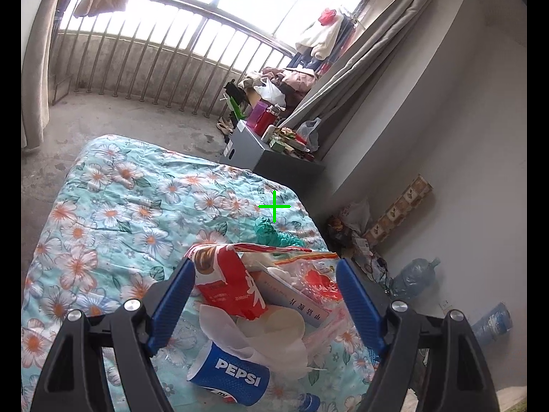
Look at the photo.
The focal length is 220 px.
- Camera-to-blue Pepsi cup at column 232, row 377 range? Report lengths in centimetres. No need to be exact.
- About 18 centimetres
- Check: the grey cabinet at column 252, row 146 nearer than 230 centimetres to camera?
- Yes
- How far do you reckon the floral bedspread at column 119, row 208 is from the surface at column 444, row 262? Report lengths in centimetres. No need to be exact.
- About 193 centimetres
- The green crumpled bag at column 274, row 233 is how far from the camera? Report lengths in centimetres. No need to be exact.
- About 41 centimetres
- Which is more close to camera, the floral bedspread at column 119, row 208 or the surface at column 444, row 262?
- The floral bedspread at column 119, row 208
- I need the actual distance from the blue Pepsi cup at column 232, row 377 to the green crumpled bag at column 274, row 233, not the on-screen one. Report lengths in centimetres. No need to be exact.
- About 27 centimetres
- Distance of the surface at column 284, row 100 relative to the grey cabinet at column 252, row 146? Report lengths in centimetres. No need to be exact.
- About 66 centimetres
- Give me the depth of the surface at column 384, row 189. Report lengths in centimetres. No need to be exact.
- About 178 centimetres
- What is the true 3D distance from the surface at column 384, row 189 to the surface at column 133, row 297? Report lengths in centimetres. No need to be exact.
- About 196 centimetres
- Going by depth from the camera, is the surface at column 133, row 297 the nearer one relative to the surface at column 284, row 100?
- Yes
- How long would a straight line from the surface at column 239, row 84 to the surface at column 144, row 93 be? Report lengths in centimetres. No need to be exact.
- About 96 centimetres
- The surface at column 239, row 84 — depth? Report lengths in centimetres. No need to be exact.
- About 162 centimetres
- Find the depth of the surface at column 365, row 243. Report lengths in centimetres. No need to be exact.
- About 160 centimetres
